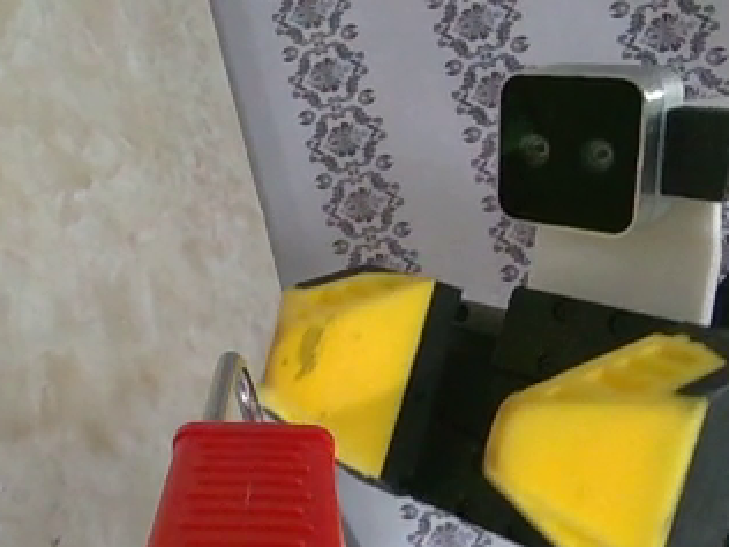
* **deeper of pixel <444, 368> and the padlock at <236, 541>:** Pixel <444, 368>.
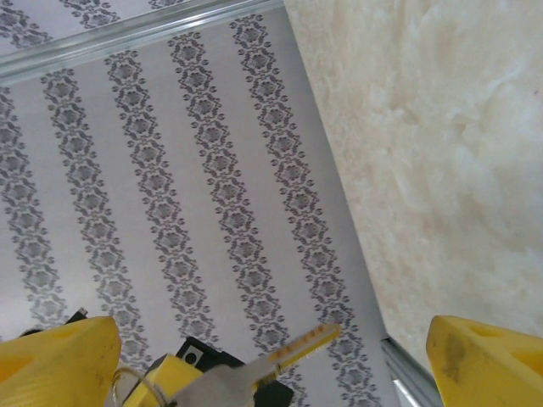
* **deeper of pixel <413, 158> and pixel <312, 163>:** Pixel <312, 163>.
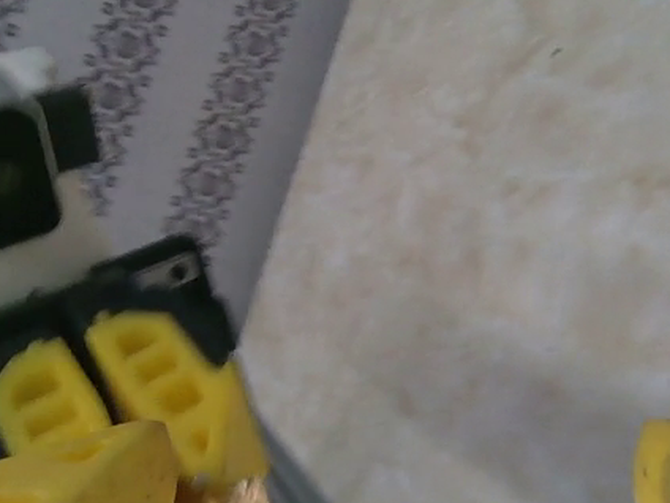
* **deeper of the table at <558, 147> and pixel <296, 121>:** Pixel <296, 121>.
